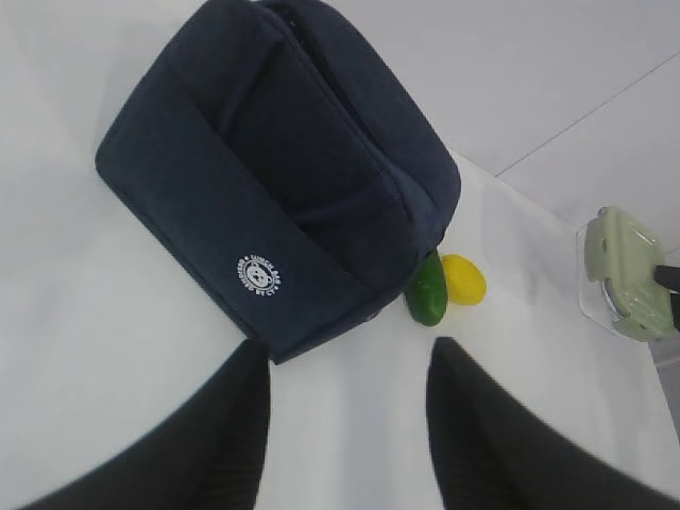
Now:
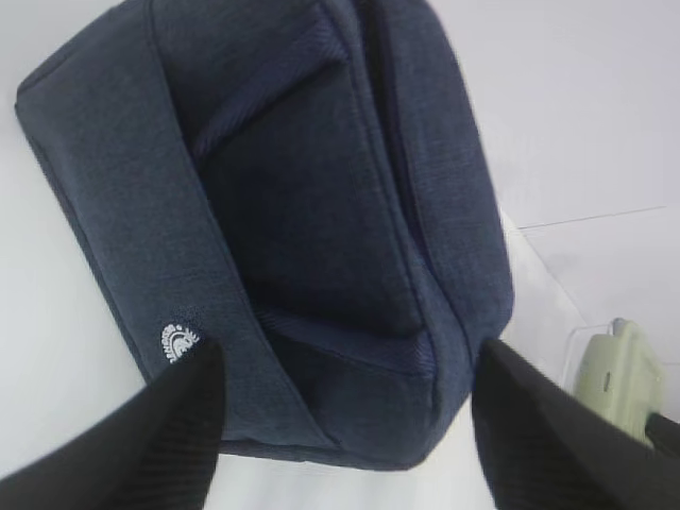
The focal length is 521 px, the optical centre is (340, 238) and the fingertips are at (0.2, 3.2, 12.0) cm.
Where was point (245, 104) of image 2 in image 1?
[240, 92]
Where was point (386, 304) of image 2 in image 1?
[358, 169]
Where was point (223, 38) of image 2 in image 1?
[215, 60]
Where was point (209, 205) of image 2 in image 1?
[240, 161]
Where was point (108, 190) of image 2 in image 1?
[174, 188]
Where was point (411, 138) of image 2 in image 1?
[347, 86]
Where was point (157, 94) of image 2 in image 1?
[189, 111]
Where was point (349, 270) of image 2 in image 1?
[334, 164]
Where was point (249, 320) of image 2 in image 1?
[286, 222]
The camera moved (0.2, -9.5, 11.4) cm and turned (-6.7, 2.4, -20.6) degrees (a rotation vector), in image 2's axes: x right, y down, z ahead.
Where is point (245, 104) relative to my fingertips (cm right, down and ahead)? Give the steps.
Same point in image 1: (240, 92)
Lens distortion: small
With the camera's turn undone = (240, 92) rotated by (6.7, -2.4, 20.6) degrees = (285, -8)
Disparity in y = -8 − 104 = -112 px
Pixels from centre = -8 − 238 = -246 px
Depth = (focal length × move down − pixels from centre × move ahead) ÷ disparity = (521 × (-9.5) − (-246) × 11.4) ÷ (-112) = (-4949.5 − (-2804.4)) ÷ (-112) = -2145.1 ÷ (-112) = 19.2 cm
Right of the camera = (x − centre x) × depth ÷ focal length = (245 − 340) × 19.2 ÷ 521 = -3.5 cm
Down from the camera = (y − centre y) × depth ÷ focal length = (104 − 238) × 19.2 ÷ 521 = -4.9 cm
From the fingertips = (right, down, depth) − fingertips = (-3.5, -4.9, 19.2) − (0.2, 3.2, 12.0) = (-3.7, -8.1, 7.2) cm
Would the fingertips close on that exact spot? no
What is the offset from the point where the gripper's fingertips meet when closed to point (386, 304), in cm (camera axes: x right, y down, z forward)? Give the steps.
Same point in image 1: (358, 169)
Lens distortion: small
With the camera's turn undone = (358, 169) rotated by (6.7, -2.4, 20.6) degrees = (371, 114)
Disparity in y = 114 − 304 = -190 px
Pixels from centre = 114 − 238 = -124 px
Depth = (focal length × move down − pixels from centre × move ahead) ÷ disparity = (521 × (-9.5) − (-124) × 11.4) ÷ (-190) = (-4949.5 − (-1413.6)) ÷ (-190) = -3535.9 ÷ (-190) = 18.6 cm
Right of the camera = (x − centre x) × depth ÷ focal length = (386 − 340) × 18.6 ÷ 521 = 1.6 cm
Down from the camera = (y − centre y) × depth ÷ focal length = (304 − 238) × 18.6 ÷ 521 = 2.4 cm
From the fingertips = (right, down, depth) − fingertips = (1.6, 2.4, 18.6) − (0.2, 3.2, 12.0) = (1.4, -0.8, 6.6) cm
Would the fingertips close on that exact spot? no
